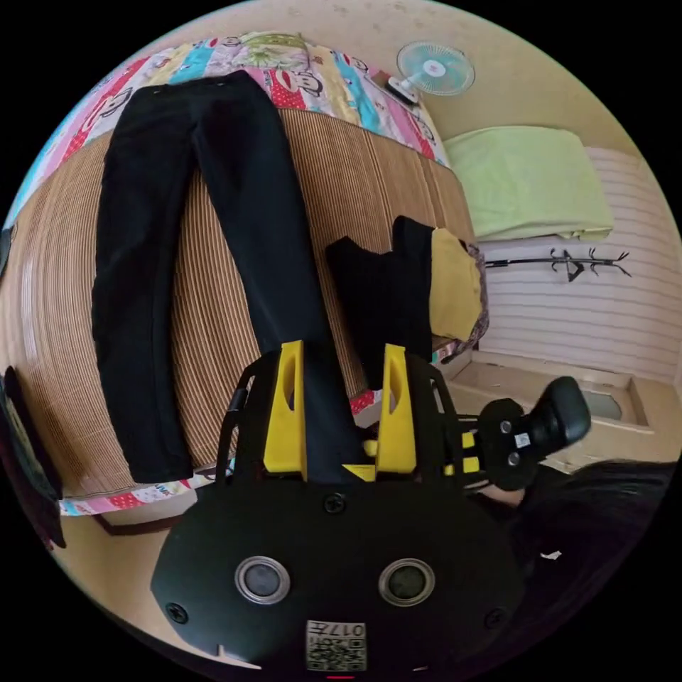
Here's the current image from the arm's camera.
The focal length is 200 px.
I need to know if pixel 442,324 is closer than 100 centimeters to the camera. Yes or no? Yes.
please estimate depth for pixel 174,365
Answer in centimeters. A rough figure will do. 28 centimeters.
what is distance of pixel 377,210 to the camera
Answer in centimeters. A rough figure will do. 51 centimeters.
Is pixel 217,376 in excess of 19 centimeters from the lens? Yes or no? Yes.
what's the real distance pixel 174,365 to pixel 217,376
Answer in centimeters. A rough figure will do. 8 centimeters.
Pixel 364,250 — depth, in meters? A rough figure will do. 0.48 meters.
